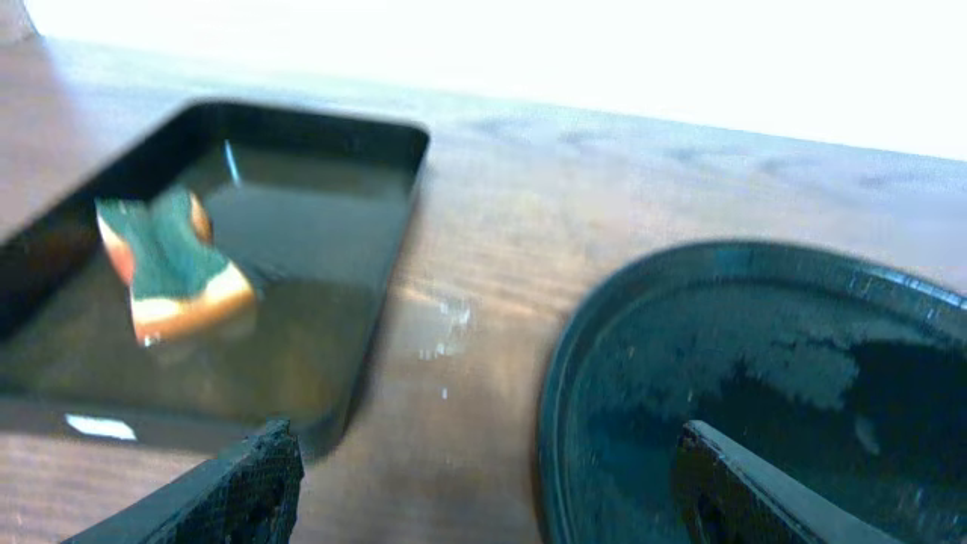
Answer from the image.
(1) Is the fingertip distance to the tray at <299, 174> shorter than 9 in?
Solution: no
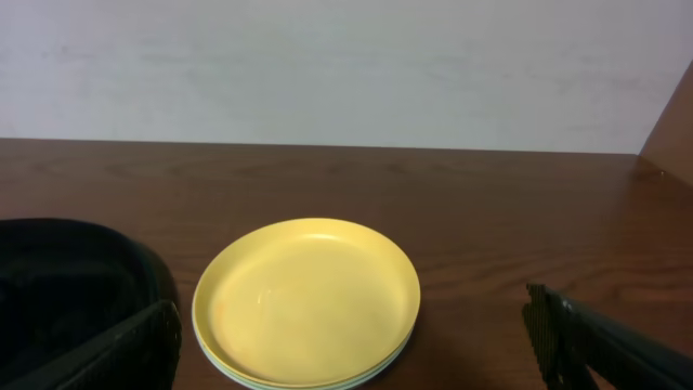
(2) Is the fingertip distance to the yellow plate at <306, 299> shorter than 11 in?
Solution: yes
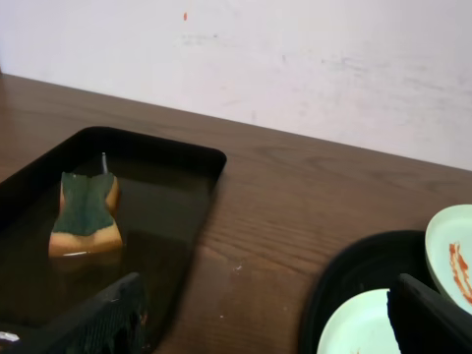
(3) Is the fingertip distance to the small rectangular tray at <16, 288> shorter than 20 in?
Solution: yes
